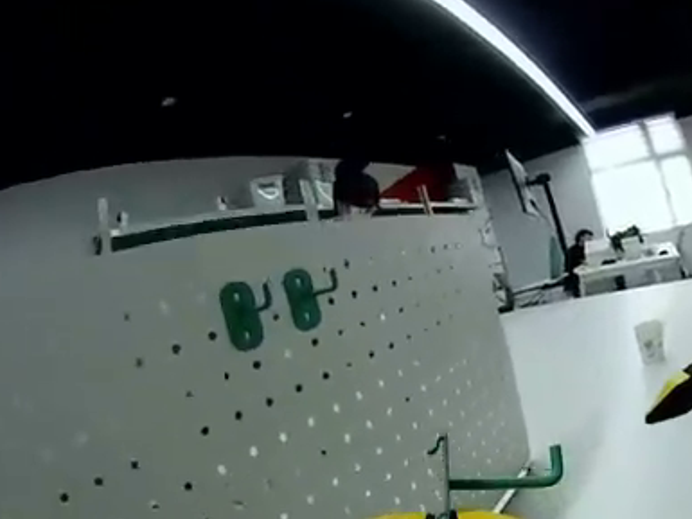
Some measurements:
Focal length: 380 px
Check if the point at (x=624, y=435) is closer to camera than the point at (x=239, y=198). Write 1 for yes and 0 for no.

1

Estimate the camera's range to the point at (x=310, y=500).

23.2 centimeters

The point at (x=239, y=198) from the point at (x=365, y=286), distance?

308.8 centimeters

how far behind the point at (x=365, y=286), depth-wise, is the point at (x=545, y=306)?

147.0 centimeters

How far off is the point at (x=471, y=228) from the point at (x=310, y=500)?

37.8 centimeters

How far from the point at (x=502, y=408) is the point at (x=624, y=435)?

22.1 centimeters

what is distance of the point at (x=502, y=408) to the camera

42.6 centimeters

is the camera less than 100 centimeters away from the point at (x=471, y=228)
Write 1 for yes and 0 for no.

1

